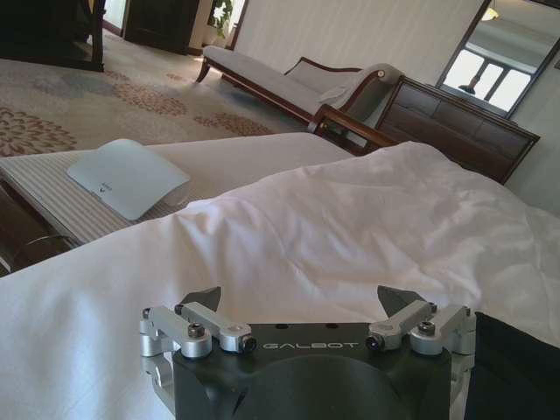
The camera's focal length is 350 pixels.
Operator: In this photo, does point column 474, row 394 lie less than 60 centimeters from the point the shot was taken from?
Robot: yes
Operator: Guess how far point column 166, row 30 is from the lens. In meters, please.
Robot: around 3.996 meters
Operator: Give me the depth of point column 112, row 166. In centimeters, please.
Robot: around 67.0 centimeters
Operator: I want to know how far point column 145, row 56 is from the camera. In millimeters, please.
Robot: around 3470 millimeters
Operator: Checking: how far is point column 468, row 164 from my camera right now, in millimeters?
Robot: around 2690 millimeters
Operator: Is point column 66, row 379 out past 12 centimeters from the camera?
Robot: yes
